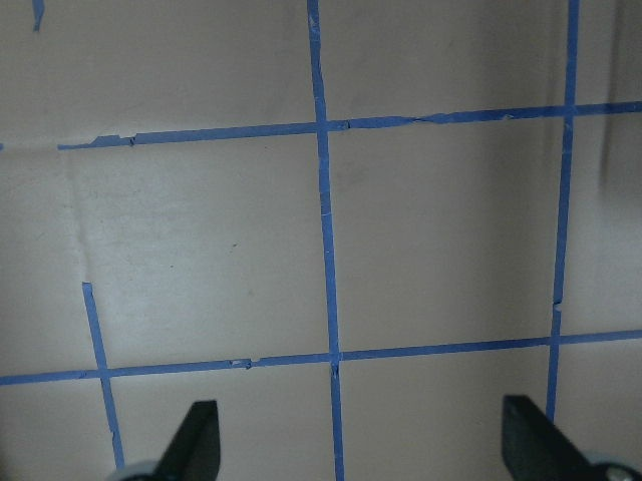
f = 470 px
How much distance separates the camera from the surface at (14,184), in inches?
17.6 in.
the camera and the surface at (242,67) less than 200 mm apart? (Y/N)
N.
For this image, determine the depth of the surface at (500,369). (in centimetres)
51.1 cm.
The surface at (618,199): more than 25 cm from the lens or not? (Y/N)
Y.
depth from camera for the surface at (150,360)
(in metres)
0.496 m.
